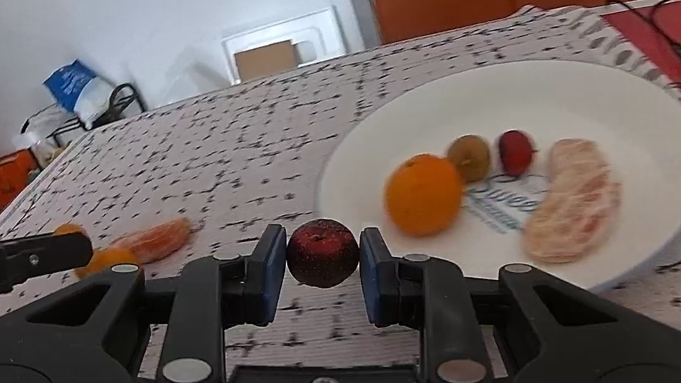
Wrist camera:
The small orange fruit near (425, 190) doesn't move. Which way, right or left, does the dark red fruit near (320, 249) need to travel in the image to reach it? right
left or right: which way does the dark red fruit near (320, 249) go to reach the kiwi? right
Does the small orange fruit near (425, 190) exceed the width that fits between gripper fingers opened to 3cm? yes
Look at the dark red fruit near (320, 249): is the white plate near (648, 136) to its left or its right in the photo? right
